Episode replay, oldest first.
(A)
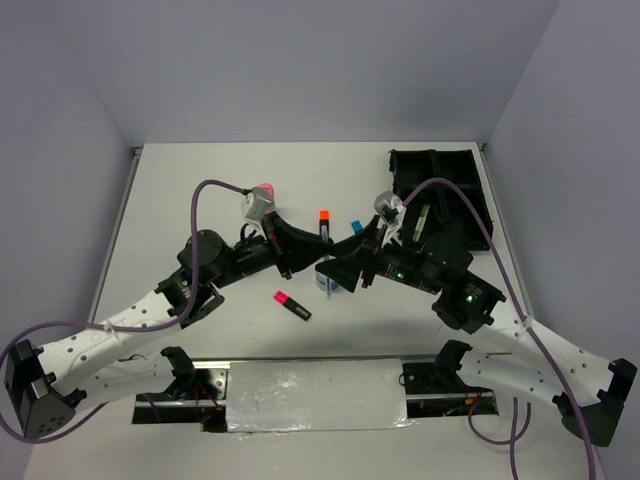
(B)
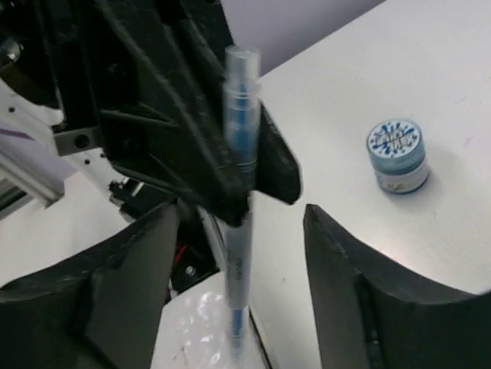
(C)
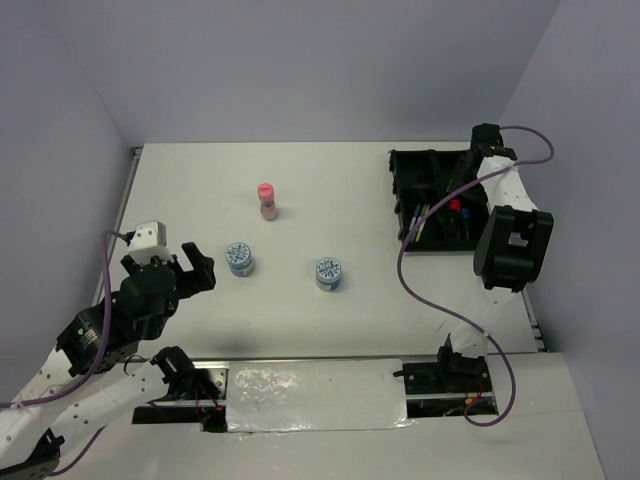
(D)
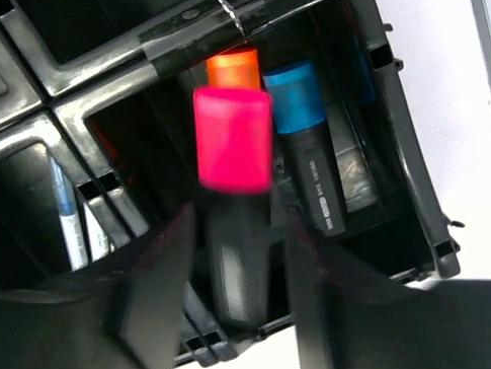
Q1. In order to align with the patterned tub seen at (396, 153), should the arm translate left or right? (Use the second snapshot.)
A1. right

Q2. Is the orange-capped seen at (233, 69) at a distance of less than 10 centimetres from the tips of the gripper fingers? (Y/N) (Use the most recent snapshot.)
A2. Y

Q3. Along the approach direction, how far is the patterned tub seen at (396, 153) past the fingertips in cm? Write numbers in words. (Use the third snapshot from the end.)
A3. twenty-two centimetres

